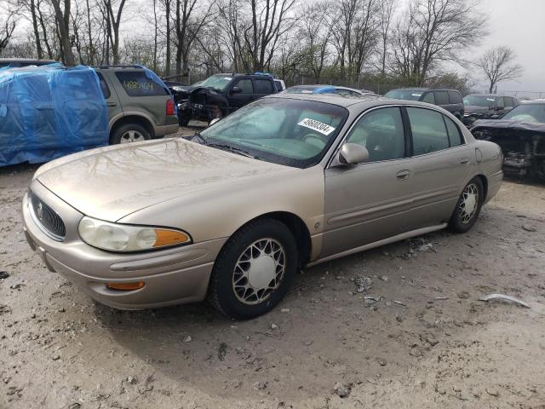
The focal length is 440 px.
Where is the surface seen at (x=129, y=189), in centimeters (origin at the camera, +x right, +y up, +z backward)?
(-88, 9, -271)

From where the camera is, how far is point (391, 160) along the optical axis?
3816 millimetres

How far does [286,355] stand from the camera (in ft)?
8.88

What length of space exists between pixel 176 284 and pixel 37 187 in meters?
1.32

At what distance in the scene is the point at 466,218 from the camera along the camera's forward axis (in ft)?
16.3

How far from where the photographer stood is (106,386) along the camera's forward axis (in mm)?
2373

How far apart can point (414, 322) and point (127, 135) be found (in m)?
6.37

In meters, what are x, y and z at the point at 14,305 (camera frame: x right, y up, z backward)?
(-1.82, -0.71, -3.10)

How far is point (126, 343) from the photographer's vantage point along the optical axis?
2.74 meters

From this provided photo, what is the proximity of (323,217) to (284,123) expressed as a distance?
3.22ft

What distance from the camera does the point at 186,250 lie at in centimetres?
255

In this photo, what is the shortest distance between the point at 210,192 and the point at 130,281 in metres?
0.71

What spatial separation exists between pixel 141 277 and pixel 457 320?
2.27m

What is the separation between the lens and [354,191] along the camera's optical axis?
3463 mm

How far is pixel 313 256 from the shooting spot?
3377 millimetres

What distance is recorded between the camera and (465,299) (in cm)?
356

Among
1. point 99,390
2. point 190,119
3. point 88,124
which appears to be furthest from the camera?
point 190,119

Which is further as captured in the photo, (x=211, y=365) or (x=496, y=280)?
(x=496, y=280)

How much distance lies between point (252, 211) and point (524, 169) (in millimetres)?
6795

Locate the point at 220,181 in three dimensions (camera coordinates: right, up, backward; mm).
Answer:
(-337, 153, -2879)

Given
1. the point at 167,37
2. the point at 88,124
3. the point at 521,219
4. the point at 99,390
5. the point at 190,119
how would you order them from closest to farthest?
the point at 99,390
the point at 521,219
the point at 88,124
the point at 190,119
the point at 167,37

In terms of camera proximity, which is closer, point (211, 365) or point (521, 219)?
point (211, 365)

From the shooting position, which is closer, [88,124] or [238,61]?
[88,124]
